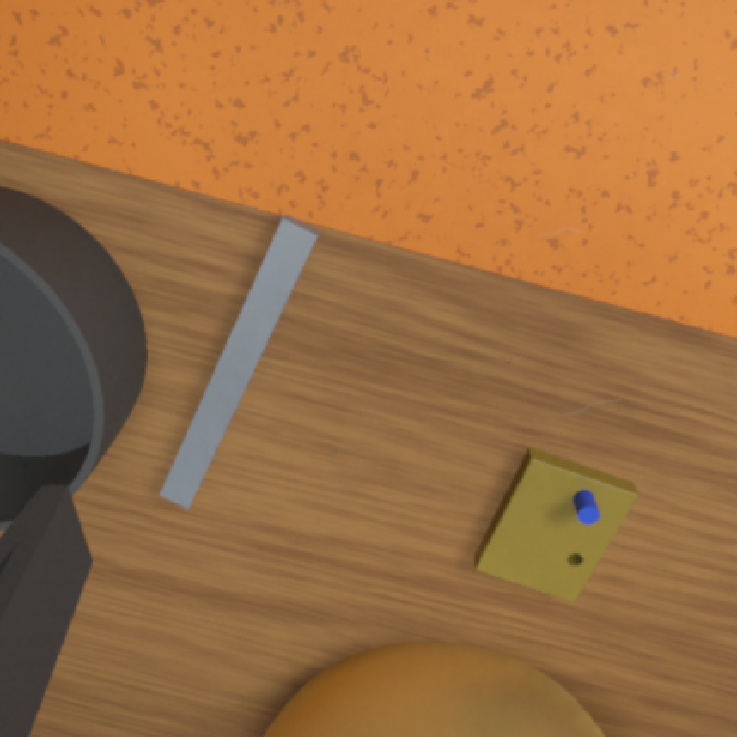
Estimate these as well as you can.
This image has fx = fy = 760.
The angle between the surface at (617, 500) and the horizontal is 1 degree.
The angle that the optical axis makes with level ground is 66 degrees.
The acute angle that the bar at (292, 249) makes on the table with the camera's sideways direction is 63 degrees.
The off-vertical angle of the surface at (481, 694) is 8 degrees.
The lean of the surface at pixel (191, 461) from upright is 90 degrees.
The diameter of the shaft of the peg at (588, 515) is 1 cm.
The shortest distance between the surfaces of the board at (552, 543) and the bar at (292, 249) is 12 cm.
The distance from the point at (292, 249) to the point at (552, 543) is 17 cm.
